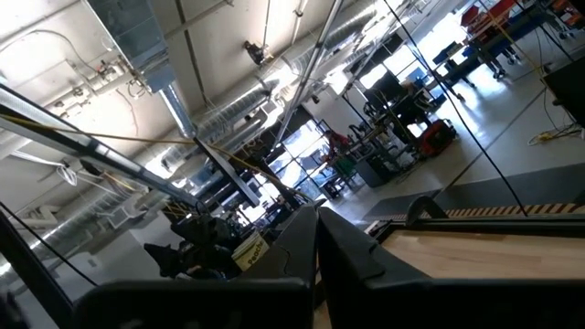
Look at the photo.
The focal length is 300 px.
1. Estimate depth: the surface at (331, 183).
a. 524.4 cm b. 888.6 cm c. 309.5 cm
a
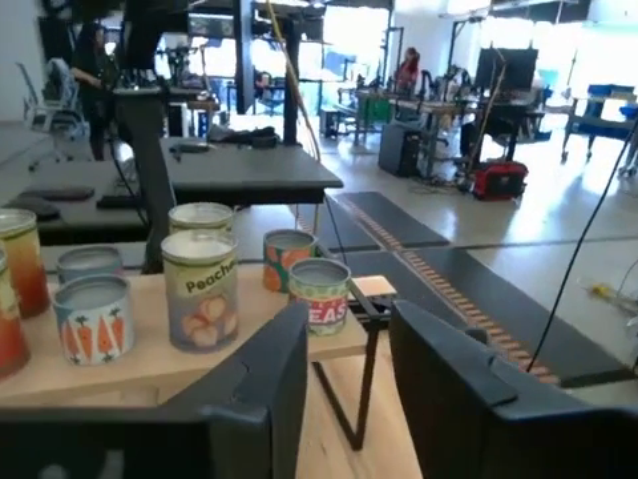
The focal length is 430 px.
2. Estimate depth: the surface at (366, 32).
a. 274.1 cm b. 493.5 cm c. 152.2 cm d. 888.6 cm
b
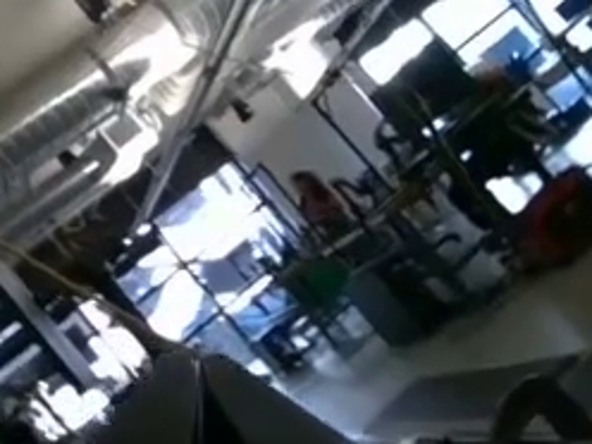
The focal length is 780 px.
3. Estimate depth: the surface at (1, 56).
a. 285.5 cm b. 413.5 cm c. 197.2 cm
b
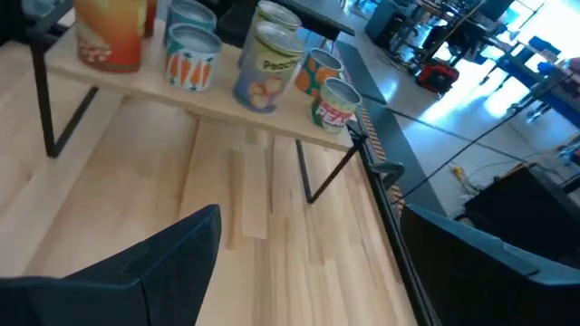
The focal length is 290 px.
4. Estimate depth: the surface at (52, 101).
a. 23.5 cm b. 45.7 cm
b
